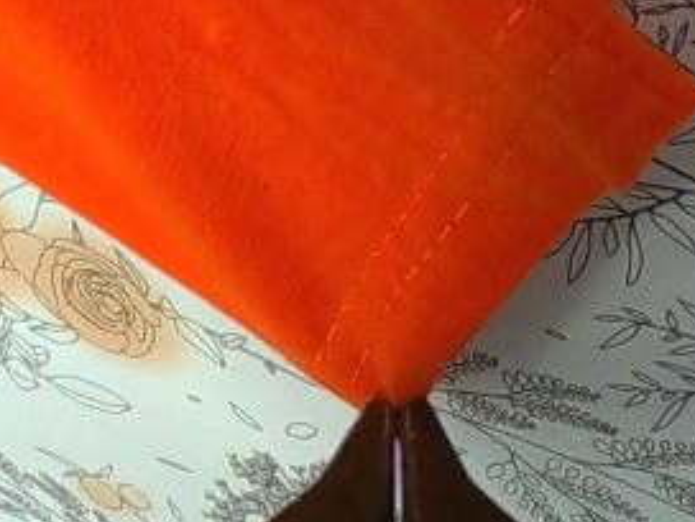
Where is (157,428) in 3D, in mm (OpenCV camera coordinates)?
(-38, 34, 205)

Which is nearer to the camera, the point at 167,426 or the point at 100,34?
the point at 100,34

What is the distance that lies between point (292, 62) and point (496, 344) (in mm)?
50

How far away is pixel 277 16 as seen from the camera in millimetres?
126

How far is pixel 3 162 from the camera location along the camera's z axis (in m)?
0.172

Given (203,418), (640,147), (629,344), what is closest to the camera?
(640,147)

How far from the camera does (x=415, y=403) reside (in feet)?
0.462

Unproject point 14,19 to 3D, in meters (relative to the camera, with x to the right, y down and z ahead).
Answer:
(-0.047, -0.034, 0.145)

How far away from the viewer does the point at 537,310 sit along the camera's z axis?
139 mm

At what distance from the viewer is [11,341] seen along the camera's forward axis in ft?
0.695

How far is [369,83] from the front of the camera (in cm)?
12.5

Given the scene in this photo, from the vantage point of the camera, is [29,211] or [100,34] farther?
[29,211]

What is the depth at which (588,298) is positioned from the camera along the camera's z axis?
133 mm

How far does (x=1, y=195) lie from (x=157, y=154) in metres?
0.049

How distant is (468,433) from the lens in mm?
162

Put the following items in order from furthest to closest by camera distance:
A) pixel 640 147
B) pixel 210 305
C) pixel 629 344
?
pixel 210 305, pixel 629 344, pixel 640 147

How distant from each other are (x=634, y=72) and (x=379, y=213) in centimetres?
4.1

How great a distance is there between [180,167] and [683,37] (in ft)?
0.239

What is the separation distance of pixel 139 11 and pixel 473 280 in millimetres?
57

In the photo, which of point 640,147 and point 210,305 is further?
point 210,305

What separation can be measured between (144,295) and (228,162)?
4.7cm

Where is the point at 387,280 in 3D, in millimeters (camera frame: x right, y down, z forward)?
(6, 3, 139)

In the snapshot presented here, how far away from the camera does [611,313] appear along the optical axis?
133mm
